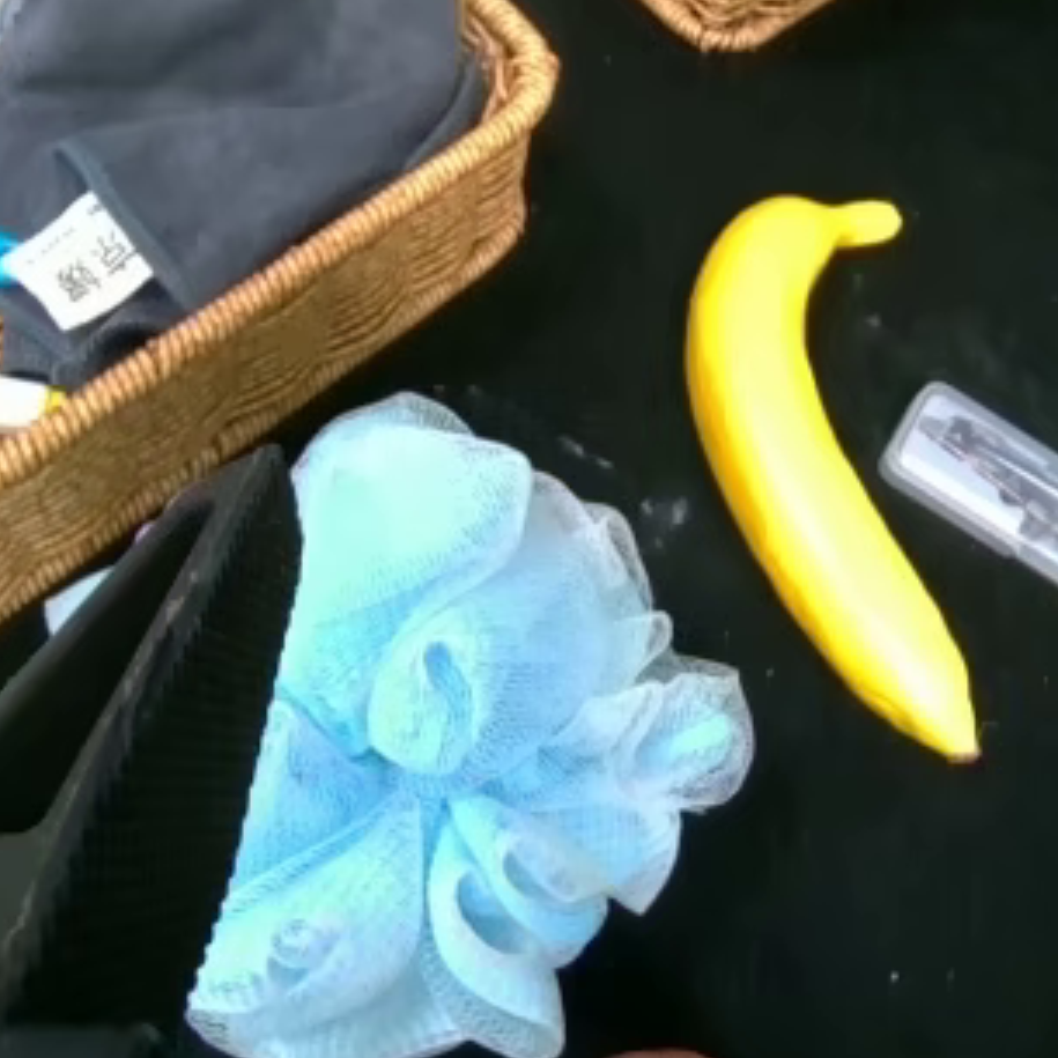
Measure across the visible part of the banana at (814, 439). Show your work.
True size ≈ 15.5 cm
Endpoints: (779, 198), (851, 689)
Apparent size = √((851 − 779)² + (689 − 198)²) = 496 px
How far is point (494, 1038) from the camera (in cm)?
20.4
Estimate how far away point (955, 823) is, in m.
0.318
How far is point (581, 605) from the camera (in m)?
0.223
